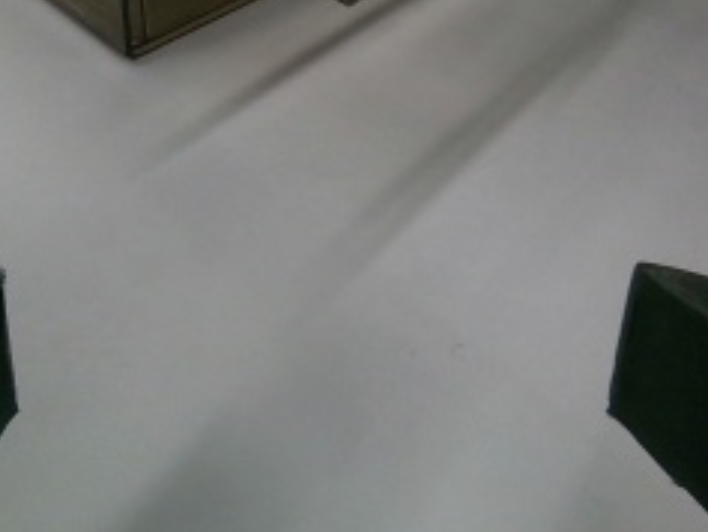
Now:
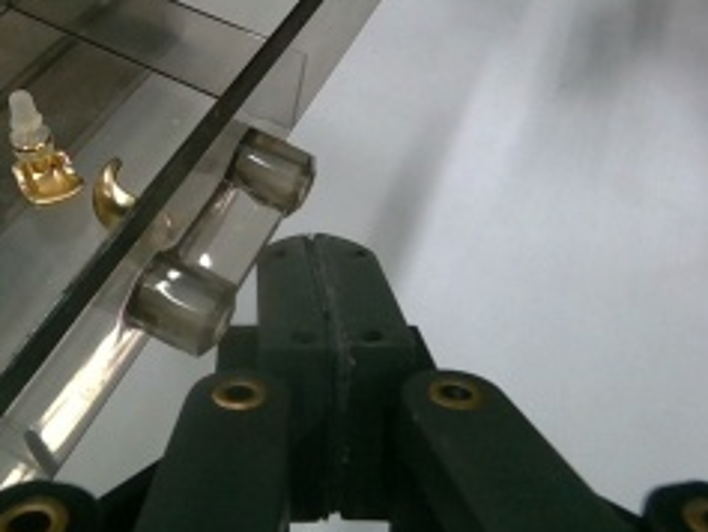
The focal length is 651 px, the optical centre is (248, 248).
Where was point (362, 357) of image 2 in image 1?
on the gripper
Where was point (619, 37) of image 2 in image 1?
out of view
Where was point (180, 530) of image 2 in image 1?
on the gripper
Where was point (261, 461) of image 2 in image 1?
on the gripper
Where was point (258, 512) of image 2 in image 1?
on the gripper
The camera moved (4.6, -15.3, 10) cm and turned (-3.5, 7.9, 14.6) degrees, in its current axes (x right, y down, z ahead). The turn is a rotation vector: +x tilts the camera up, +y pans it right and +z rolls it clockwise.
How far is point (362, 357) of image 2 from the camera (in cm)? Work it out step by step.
Same point in image 1: it moves with the camera, so can't triangulate
Depth by eye ≈ 7.6 cm
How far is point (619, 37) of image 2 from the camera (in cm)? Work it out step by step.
Same point in image 1: out of view, so can't triangulate
Depth by eye ≈ 24.7 cm
